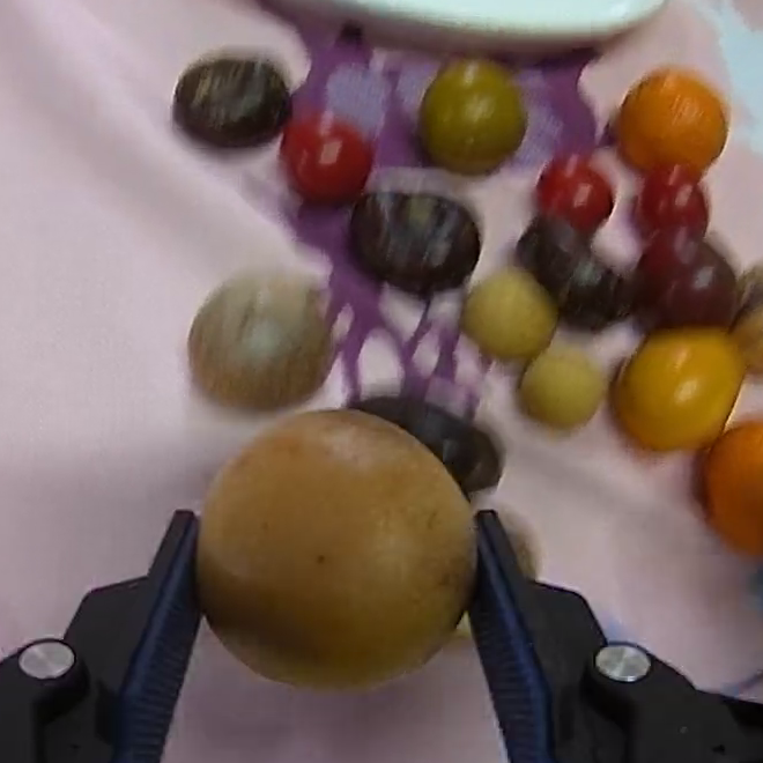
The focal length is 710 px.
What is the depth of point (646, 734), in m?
0.063
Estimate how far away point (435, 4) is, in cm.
28.8
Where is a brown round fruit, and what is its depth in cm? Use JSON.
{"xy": [335, 552], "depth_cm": 10.0}
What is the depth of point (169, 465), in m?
0.199
